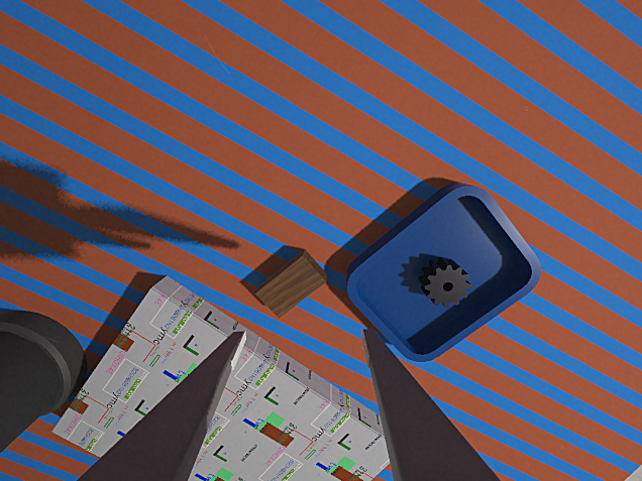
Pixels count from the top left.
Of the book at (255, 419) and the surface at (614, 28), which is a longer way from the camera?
the book at (255, 419)
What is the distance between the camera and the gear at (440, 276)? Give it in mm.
213 millimetres
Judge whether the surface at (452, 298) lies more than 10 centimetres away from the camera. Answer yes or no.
yes
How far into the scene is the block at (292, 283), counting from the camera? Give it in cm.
22.2 centimetres
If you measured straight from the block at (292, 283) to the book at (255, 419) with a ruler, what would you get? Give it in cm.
12.3 centimetres
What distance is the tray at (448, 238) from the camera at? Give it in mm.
222 millimetres
